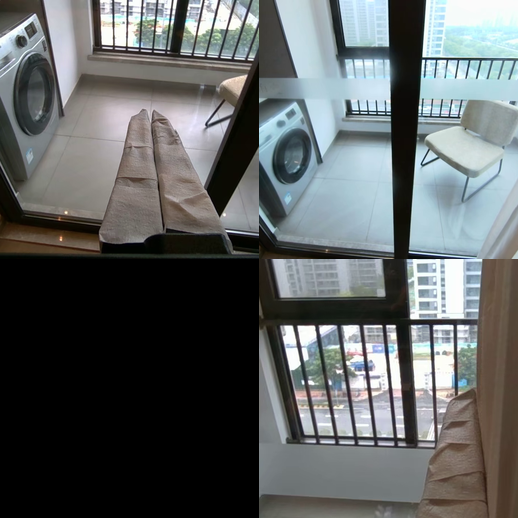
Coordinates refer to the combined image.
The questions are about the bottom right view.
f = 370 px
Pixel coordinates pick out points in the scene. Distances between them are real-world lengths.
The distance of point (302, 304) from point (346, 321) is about 24 cm.
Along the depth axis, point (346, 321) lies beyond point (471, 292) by 25 cm.
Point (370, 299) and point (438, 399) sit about 60 cm from each other.
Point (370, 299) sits 186 cm from the camera.
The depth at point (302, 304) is 198 cm.
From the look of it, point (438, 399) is 192 cm from the camera.
